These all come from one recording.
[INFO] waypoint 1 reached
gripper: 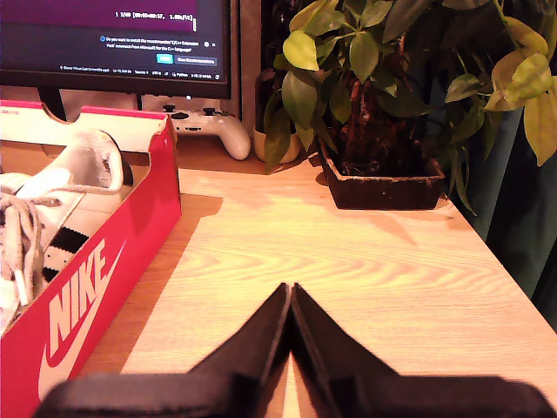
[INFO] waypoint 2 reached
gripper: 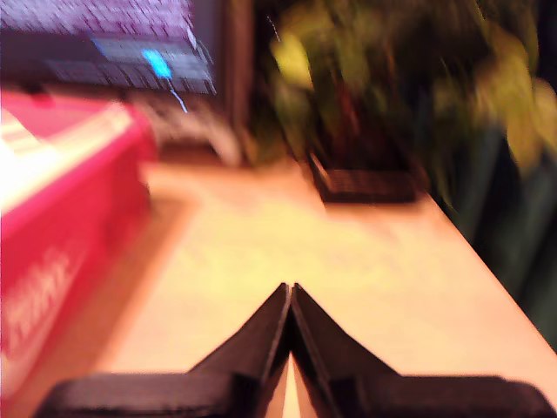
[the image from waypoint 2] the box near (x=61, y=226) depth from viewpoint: 26.6 cm
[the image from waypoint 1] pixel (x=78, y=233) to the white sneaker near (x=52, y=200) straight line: 2.9 cm
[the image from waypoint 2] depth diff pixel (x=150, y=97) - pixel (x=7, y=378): 21.8 cm
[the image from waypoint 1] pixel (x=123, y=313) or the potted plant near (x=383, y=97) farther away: the potted plant near (x=383, y=97)
